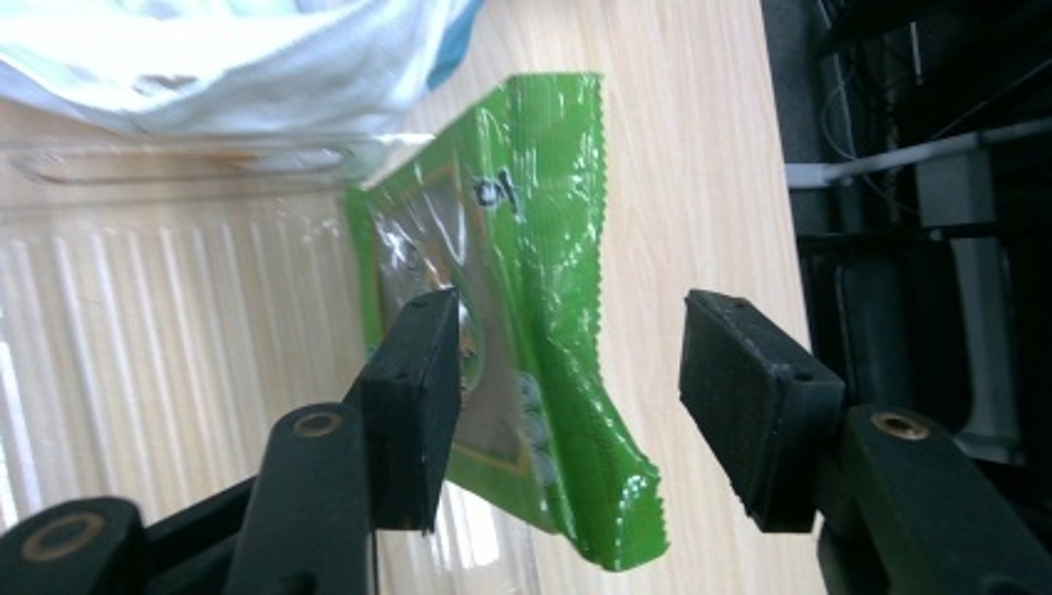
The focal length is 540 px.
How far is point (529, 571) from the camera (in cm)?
28.5
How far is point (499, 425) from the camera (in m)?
0.145
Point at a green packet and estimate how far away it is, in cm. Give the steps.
Location: (527, 249)
Edge pixels: (469, 107), (530, 524)
Apparent size = sqrt((530 - 469)^2 + (524 - 107)^2) = 421 px
Real size: about 10.6 cm
Distance = focal length * real size / apparent size = 540 * 10.6 / 421 = 13.6 cm
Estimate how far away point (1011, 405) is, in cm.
102.2
